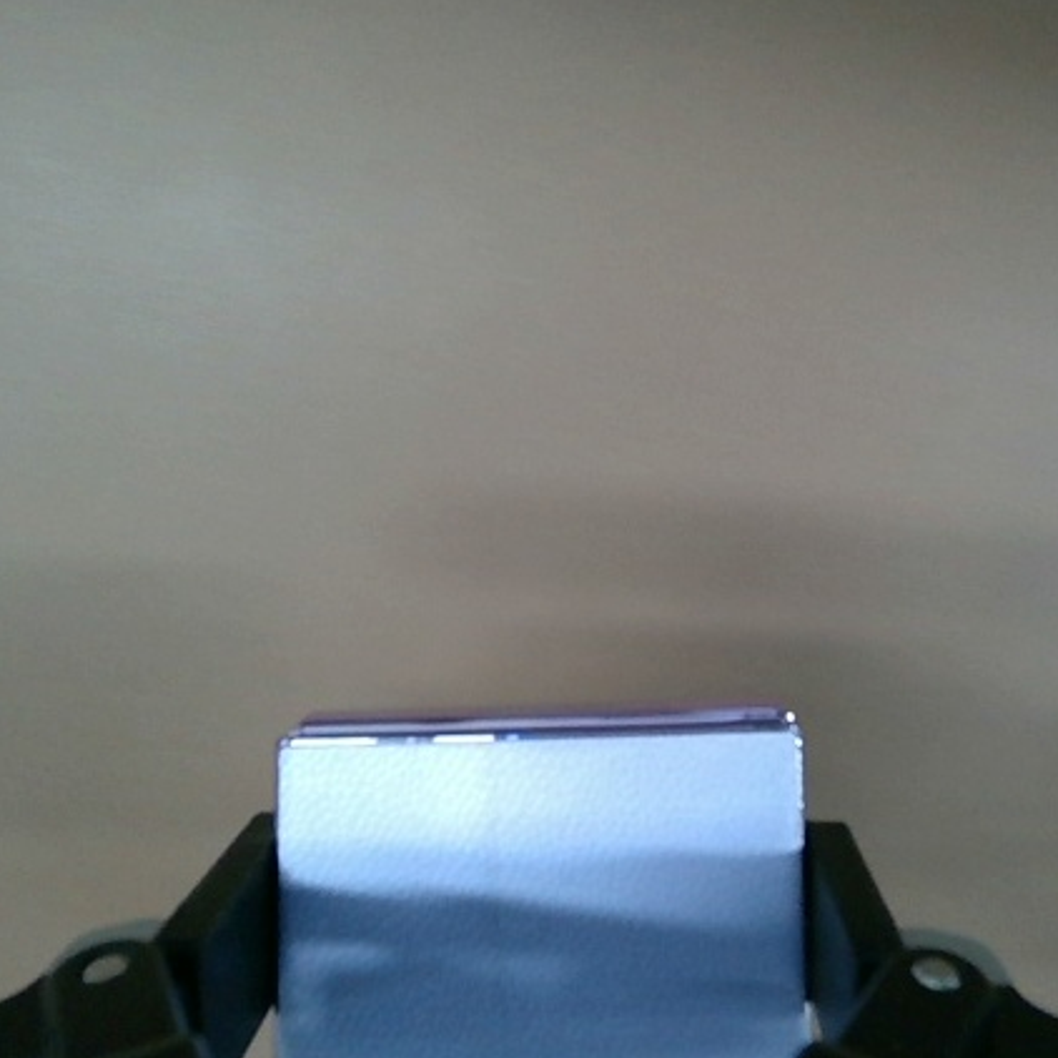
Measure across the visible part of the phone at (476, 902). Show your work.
True span ~ 7.4 cm
Edge pixels: (282, 902), (801, 902)
Span in pixels = 801 - 282 = 519 px
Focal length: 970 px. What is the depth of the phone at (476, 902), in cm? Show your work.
Depth = focal length * true span / span in pixels = 970 * 7.4 / 519 = 13.8 cm
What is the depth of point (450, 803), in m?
0.138
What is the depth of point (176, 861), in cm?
34.0
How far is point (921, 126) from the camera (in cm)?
33.8
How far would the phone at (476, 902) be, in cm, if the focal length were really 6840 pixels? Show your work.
Depth = focal length * true span / span in pixels = 6840 * 7.4 / 519 = 97.5 cm
